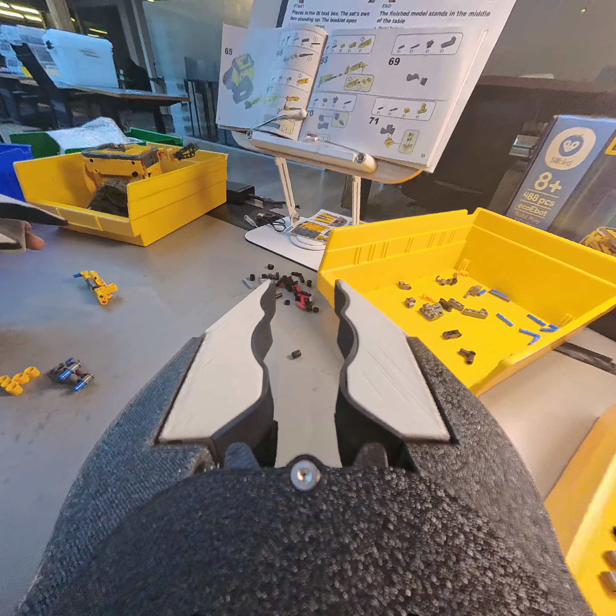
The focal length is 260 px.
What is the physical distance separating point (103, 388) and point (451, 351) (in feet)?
1.181

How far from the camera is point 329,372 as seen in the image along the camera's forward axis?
0.271 m

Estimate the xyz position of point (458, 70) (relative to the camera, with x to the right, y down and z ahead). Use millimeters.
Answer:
(156, -246, 268)

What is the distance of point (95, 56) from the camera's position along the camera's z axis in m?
2.907

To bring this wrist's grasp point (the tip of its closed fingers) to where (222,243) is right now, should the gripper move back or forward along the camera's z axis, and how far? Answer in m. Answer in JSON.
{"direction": "forward", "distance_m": 0.319}

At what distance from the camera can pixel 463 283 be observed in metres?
0.420

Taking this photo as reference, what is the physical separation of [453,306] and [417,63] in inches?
11.40

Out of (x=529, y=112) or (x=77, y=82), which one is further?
(x=77, y=82)

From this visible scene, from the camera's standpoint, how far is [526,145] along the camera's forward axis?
56.64 inches

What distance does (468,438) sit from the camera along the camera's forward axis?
0.204 feet

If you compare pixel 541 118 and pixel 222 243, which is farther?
pixel 541 118

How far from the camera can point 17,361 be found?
25.1 cm

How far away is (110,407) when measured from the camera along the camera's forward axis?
224 mm

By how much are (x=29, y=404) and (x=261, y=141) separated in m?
0.407

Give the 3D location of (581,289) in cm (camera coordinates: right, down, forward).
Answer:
(34.2, -2.3, 32.3)

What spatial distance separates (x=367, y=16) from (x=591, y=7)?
259.4 centimetres

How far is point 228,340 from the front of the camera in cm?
9.2

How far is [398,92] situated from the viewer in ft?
0.976

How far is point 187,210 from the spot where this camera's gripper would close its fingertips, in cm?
46.0

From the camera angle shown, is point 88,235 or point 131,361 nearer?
point 131,361

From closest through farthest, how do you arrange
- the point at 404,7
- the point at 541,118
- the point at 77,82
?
the point at 404,7, the point at 541,118, the point at 77,82

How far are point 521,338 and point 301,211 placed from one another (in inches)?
19.50

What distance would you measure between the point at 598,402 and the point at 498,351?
0.094 meters

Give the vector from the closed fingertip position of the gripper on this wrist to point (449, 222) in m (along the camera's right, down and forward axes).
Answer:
(0.213, -0.115, 0.237)

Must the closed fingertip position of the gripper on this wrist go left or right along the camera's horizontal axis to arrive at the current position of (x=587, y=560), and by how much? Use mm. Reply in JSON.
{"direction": "right", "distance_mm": 180}

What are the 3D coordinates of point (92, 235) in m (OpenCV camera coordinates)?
(-0.377, -0.126, 0.453)

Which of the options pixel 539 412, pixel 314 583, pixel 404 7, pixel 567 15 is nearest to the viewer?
pixel 314 583
